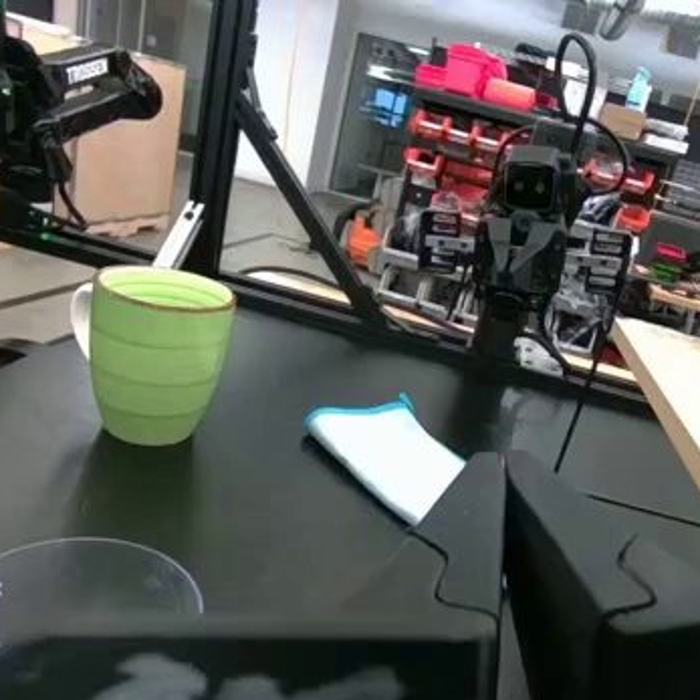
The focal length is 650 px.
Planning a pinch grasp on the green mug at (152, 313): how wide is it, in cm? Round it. Probably around 9 cm.
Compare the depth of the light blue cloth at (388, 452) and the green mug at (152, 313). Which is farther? The light blue cloth, by depth.
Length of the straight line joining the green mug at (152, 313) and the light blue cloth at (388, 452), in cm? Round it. Around 20 cm.
